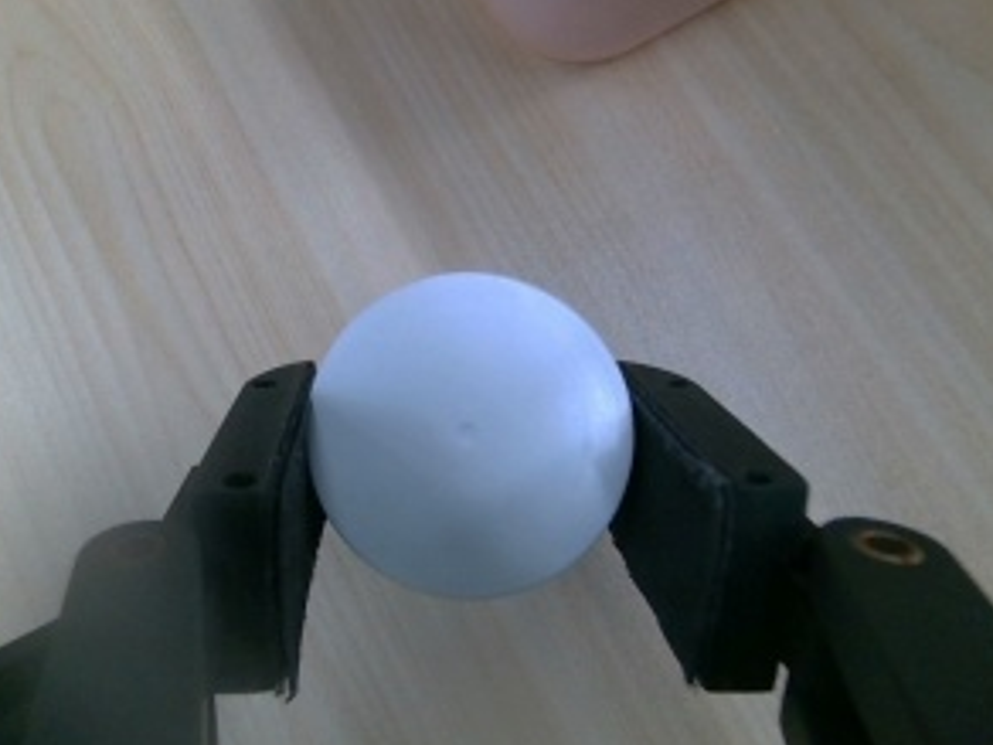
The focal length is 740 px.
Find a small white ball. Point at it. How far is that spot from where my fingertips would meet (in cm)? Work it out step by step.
Where the fingertips would meet: at (454, 434), depth ≈ 11.2 cm
Small white ball: at (470, 437), depth ≈ 8.7 cm
Forward = object depth - fingertip depth = 8.7 - 11.2 = -2.5 cm
Right of the fingertips ≈ 0.0 cm
Down from the fingertips ≈ -0.1 cm
Distance = sqrt(forward^2 + right^2 + down^2) = sqrt((-2.5)^2 + 0.0^2 + (-0.1)^2) = 2.5 cm
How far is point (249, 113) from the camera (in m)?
0.15
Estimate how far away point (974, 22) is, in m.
0.14
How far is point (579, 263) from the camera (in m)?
0.14
